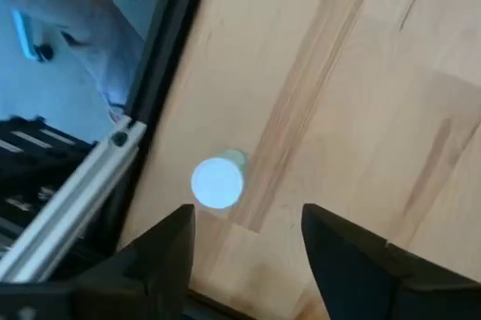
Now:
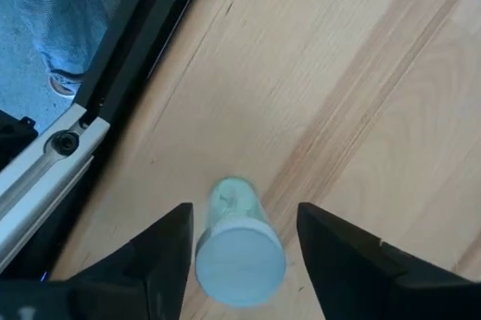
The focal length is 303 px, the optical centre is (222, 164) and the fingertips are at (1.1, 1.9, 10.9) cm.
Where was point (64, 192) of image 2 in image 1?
[122, 172]
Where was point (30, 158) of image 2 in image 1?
[101, 150]
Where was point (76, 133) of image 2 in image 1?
[126, 133]
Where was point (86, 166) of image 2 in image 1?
[134, 154]
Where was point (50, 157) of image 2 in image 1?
[111, 149]
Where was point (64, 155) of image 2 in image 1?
[119, 147]
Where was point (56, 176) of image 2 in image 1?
[116, 159]
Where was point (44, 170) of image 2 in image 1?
[107, 158]
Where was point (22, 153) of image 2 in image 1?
[93, 151]
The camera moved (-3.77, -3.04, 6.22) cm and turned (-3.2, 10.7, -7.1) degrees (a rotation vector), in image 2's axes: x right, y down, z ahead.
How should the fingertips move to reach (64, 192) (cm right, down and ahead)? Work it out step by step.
In image 1: (122, 172)
Lens distortion: small
With the camera's turn undone = (122, 172) rotated by (3.2, -10.7, 7.1) degrees = (55, 138)
Disparity in y = 138 - 192 = -54 px
Pixels from centre = 138 - 164 = -26 px
Depth = (focal length * move down - pixels from centre * move ahead) / disparity = (303 * (-3.04) - (-26) * 6.22) / (-54) = (-921.12 - (-161.72)) / (-54) = -759.4 / (-54) = 14.1 cm
Right of the camera = (x - centre x) * depth / focal length = (64 - 222) * 14.1 / 303 = -7.4 cm
Down from the camera = (y - centre y) * depth / focal length = (192 - 164) * 14.1 / 303 = 1.3 cm
Offset = (right, down, depth) - fingertips = (-7.4, 1.3, 14.1) - (1.1, 1.9, 10.9) = (-8.5, -0.6, 3.2) cm
Is that point where the fingertips would close? no
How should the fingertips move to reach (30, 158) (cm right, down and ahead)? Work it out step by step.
In image 1: (101, 150)
Lens distortion: small
With the camera's turn undone = (101, 150) rotated by (3.2, -10.7, 7.1) degrees = (33, 110)
Disparity in y = 110 - 158 = -48 px
Pixels from centre = 110 - 164 = -54 px
Depth = (focal length * move down - pixels from centre * move ahead) / disparity = (303 * (-3.04) - (-54) * 6.22) / (-48) = (-921.12 - (-335.88)) / (-48) = -585.24 / (-48) = 12.2 cm
Right of the camera = (x - centre x) * depth / focal length = (30 - 222) * 12.2 / 303 = -7.7 cm
Down from the camera = (y - centre y) * depth / focal length = (158 - 164) * 12.2 / 303 = -0.2 cm
Offset = (right, down, depth) - fingertips = (-7.7, -0.2, 12.2) - (1.1, 1.9, 10.9) = (-8.8, -2.1, 1.3) cm
Is that point where the fingertips would close? no
